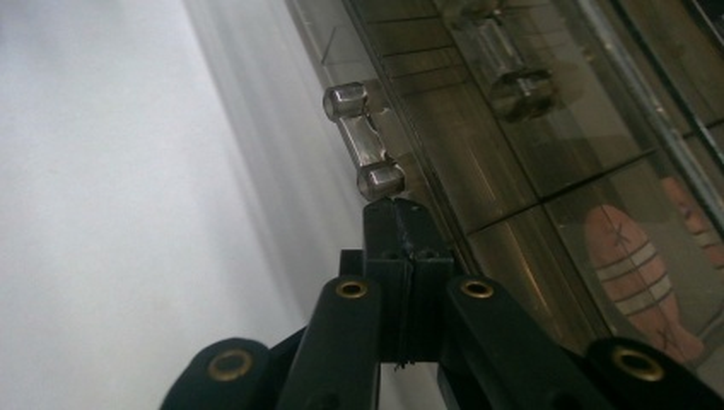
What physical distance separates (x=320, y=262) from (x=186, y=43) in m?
0.108

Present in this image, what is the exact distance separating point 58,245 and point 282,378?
0.343ft

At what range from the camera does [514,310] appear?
64mm

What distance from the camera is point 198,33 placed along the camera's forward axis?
159mm

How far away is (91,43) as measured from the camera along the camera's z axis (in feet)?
0.470

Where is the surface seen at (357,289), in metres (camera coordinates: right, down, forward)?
(-0.001, 0.016, 0.072)

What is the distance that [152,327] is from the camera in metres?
0.120

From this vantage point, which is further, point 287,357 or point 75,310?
point 75,310

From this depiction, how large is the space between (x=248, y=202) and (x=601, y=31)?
120 mm

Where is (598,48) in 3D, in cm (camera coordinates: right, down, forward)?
(4.7, -3.1, 7.3)

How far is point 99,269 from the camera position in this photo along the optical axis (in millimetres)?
121

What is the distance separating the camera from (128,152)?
135 millimetres

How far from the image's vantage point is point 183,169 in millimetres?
139

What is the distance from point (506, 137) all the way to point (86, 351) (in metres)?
0.138

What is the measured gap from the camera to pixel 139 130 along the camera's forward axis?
0.138 m

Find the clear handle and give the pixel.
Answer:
[362,149]

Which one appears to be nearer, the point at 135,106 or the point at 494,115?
the point at 494,115

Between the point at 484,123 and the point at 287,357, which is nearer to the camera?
the point at 287,357
